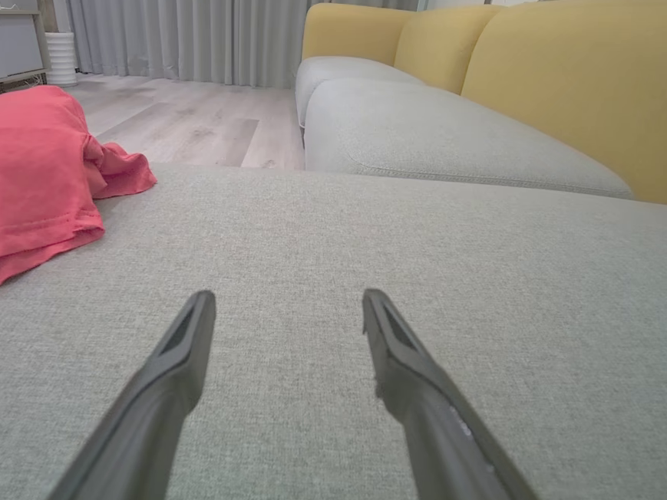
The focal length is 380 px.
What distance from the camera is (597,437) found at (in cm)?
18.2

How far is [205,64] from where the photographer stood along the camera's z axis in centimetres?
339.1

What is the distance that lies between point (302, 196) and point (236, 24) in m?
3.581

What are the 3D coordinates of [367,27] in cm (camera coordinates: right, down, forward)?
(21.8, -147.3, 258.6)

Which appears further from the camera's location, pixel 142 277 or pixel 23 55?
pixel 23 55

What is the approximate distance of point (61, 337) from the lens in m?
0.179

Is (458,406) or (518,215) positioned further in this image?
(518,215)

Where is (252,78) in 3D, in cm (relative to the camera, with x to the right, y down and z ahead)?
(-74.8, -159.2, 348.5)

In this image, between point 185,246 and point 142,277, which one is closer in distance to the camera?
point 142,277

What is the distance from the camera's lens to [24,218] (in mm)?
222

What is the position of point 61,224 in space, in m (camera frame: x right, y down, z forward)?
(-0.189, -0.019, 0.240)

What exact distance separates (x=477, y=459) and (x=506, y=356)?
17.3 centimetres

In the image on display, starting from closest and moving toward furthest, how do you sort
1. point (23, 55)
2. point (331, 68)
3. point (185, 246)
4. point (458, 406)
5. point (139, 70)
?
point (458, 406) → point (185, 246) → point (331, 68) → point (23, 55) → point (139, 70)

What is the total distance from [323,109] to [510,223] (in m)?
0.905

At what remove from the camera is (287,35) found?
3360mm

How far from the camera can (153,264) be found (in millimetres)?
239

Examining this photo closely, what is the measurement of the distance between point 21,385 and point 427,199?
359 millimetres

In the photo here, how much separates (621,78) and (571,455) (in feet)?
3.120

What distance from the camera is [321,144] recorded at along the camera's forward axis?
0.961 metres

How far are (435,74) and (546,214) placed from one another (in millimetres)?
1682

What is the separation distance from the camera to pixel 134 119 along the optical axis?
6.689 feet

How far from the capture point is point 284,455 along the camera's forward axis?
152mm

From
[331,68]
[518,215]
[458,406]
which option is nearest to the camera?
[458,406]
